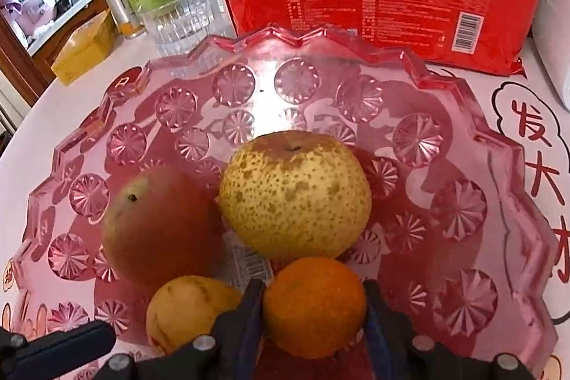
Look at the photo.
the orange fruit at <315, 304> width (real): 3.7 centimetres
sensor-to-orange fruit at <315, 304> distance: 9.4 centimetres
